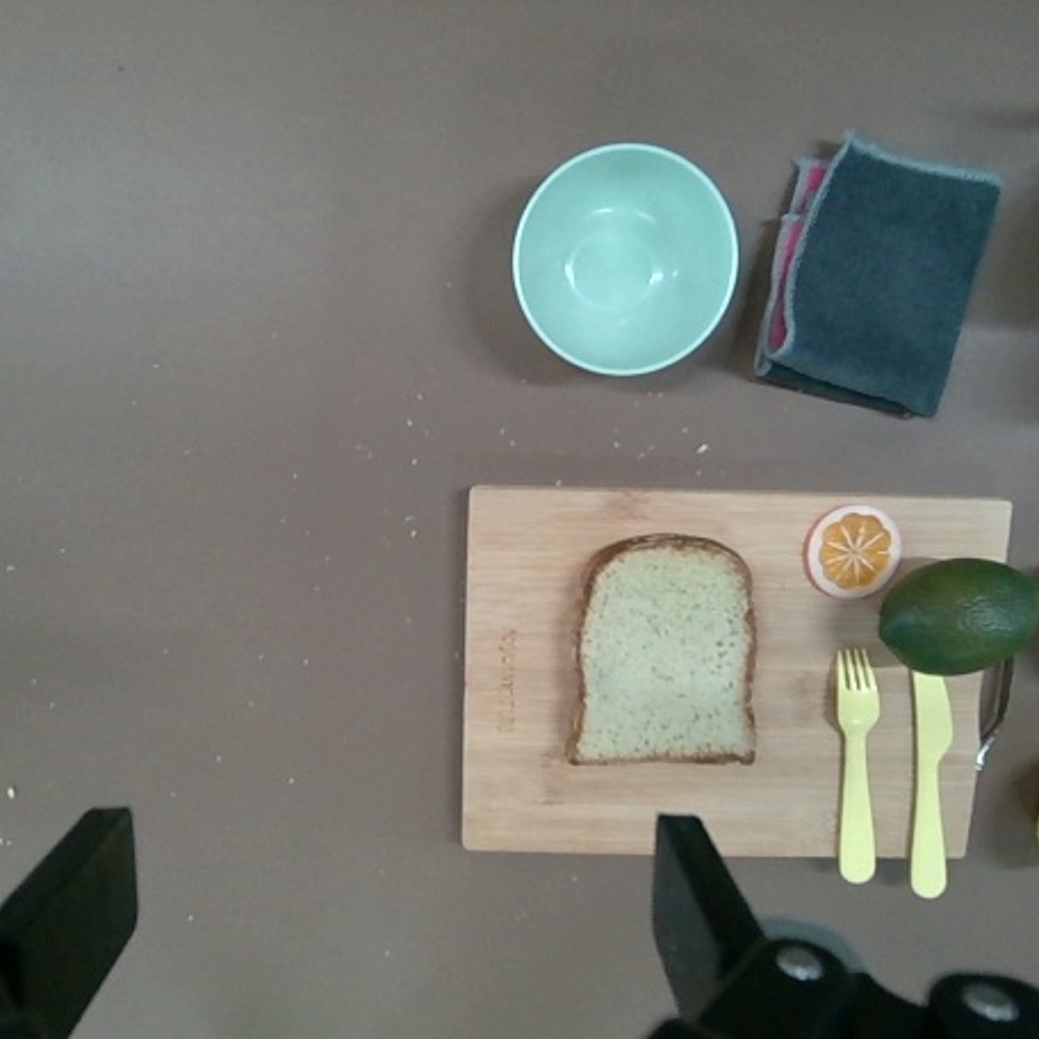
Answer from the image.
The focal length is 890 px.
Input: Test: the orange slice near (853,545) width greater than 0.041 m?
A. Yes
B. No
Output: A
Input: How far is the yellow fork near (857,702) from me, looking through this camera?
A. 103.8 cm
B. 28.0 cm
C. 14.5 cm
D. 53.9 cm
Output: D
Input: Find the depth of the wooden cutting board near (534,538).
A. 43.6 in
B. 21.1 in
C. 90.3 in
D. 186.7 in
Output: B
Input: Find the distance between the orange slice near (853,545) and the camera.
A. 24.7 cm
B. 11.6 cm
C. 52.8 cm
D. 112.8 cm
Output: C
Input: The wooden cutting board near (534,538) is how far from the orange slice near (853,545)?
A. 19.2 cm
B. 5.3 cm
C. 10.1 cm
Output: A
